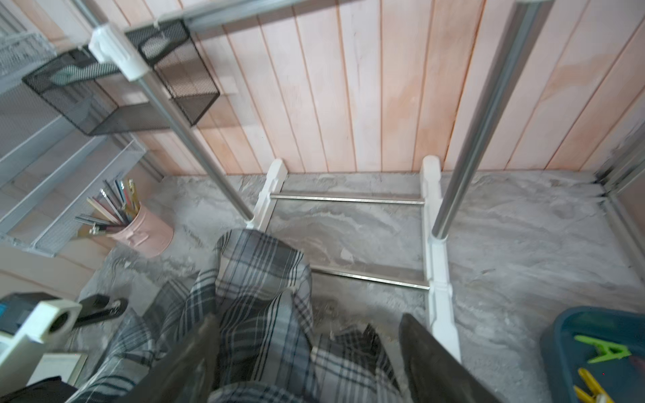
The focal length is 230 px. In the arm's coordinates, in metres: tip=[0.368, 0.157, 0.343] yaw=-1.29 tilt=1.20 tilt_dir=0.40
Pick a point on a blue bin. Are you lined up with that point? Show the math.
Blue bin: at (558, 335)
Going straight down, the gripper lands at: (370, 387)
Error right in the image ≈ 0.231 m
Error up in the image ≈ 0.042 m
Image right, in the arm's axes = (cos(yaw), sin(yaw)) = (cos(-1.29), sin(-1.29)) = (0.277, -0.961)
Image up, in the arm's axes = (-sin(yaw), cos(yaw)) = (0.961, 0.277)
Move = error right × image right + error up × image up = 0.231 × (0.277, -0.961) + 0.042 × (0.961, 0.277) = (0.104, -0.210) m
New position = tip + move = (0.368, 0.157) + (0.104, -0.210) = (0.472, -0.053) m
Distance to move = √(0.104² + (-0.210)²) = 0.234 m
Lined up (within 0.02 m)? 0.234 ≥ 0.02, so no
